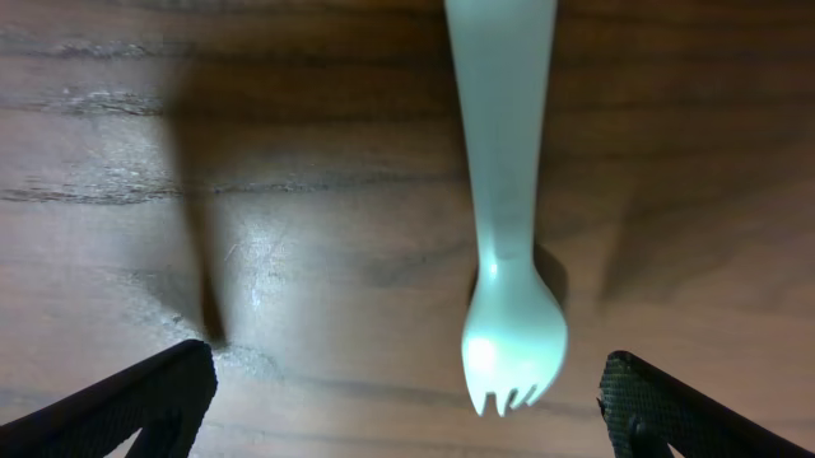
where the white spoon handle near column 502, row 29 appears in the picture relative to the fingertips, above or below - above
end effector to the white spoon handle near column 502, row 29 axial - 0.008 metres
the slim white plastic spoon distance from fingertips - 0.028 metres
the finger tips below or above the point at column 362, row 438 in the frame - above
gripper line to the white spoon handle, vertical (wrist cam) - up by 0.073 metres
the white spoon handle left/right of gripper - right
